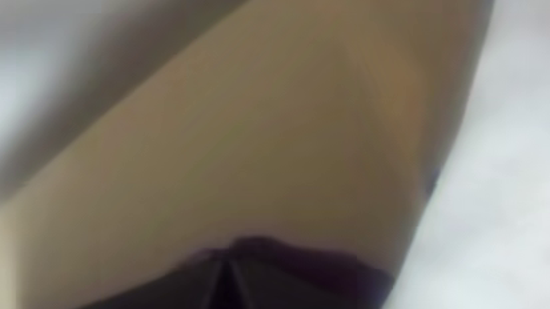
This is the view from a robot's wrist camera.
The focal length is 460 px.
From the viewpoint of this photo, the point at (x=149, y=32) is 550 mm away.
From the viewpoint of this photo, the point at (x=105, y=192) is 384 mm away.
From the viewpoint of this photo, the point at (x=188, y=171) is 336 mm away.
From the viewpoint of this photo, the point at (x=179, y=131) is 346 mm away.
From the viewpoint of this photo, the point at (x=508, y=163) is 105 mm away.
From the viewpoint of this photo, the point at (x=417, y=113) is 251 mm away.
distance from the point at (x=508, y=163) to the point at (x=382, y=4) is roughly 190 mm
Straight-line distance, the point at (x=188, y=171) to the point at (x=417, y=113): 172 mm.
